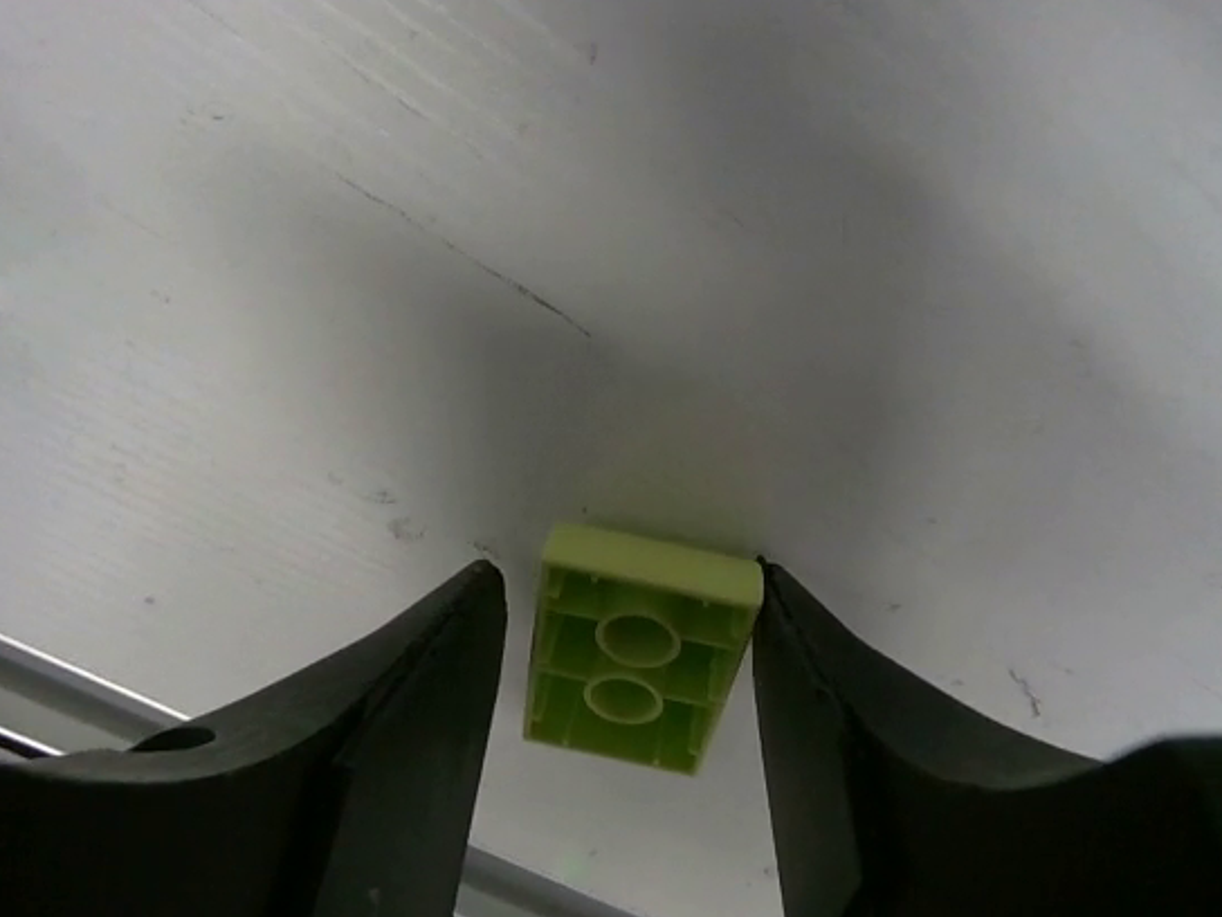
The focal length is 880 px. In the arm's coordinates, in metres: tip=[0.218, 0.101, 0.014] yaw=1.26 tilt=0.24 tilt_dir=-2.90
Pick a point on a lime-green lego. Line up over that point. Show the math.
Lime-green lego: at (645, 621)
Where the gripper would land: (626, 580)
Gap right in the picture: about 0.005 m
Gap up in the picture: about 0.005 m (as if seen from straight overhead; perspective puts the point's pixel below the landing spot)
Picture right, in the arm's axes = (cos(yaw), sin(yaw)) = (cos(1.26), sin(1.26)) = (0.306, 0.952)
Picture up, in the arm's axes = (-sin(yaw), cos(yaw)) = (-0.952, 0.306)
Move = gap right * picture right + gap up * picture up = 0.005 * (0.306, 0.952) + 0.005 * (-0.952, 0.306) = (-0.003, 0.006) m
Goal = tip + move = (0.218, 0.101) + (-0.003, 0.006) = (0.215, 0.107) m
Distance to move = sqrt((-0.003)^2 + 0.006^2) = 0.007 m
Lined up before the move (within 0.02 m)? 0.007 < 0.02, so yes
